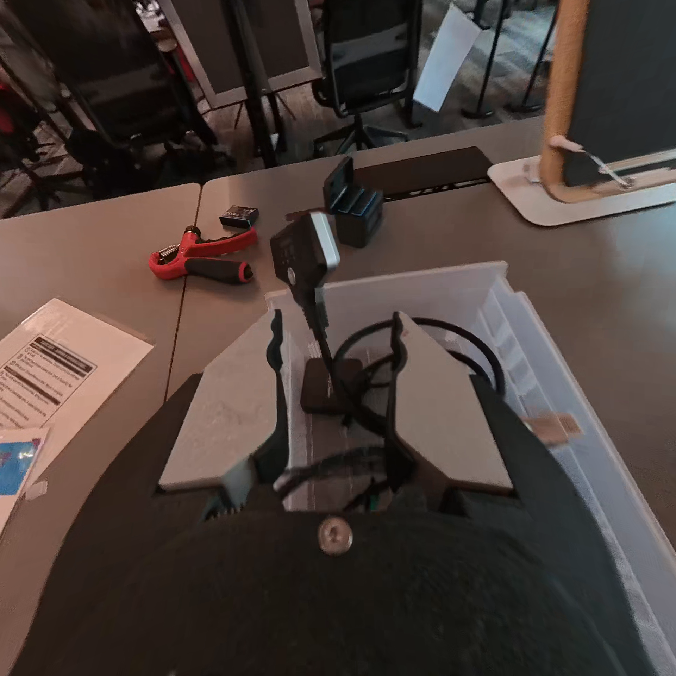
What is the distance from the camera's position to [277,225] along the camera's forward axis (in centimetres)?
46.7

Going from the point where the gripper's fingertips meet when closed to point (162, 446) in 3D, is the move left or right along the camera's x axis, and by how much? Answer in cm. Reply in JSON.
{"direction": "left", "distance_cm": 4.2}

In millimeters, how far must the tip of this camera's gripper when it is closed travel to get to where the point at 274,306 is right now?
122

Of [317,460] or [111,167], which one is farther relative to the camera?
[111,167]

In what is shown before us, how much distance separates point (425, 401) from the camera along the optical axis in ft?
0.268

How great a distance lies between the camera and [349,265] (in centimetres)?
40.2

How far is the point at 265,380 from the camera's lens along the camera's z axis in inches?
3.48

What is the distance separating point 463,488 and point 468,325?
0.866ft

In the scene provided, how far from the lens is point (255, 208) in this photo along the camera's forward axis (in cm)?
47.9

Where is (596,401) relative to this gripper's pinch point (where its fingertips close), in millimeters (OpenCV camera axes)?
(250, 77, 122)

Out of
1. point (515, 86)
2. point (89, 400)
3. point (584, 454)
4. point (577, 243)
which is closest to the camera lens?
point (584, 454)

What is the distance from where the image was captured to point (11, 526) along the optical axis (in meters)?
0.268

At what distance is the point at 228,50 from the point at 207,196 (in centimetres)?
26.4

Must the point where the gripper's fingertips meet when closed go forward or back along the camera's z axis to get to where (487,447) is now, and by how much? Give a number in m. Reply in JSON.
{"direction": "back", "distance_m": 0.083}

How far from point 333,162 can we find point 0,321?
59.3 cm

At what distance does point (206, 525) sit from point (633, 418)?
14.47 inches

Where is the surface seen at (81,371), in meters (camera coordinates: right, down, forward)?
(-0.318, 0.042, 0.352)

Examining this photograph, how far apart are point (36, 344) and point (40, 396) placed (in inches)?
3.53

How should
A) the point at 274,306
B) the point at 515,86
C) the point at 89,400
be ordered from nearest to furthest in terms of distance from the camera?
the point at 274,306 → the point at 89,400 → the point at 515,86

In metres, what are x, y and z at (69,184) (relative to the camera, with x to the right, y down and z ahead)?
(-1.939, -1.109, 2.051)

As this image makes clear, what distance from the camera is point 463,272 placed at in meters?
0.247

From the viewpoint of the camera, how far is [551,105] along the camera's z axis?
0.275 m

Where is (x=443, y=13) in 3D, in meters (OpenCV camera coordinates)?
(1.229, -3.765, 3.295)

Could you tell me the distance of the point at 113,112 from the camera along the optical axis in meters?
1.488

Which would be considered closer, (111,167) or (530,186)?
(530,186)

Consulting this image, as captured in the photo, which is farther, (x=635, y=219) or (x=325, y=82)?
(x=325, y=82)

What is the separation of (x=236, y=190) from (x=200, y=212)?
0.259 feet
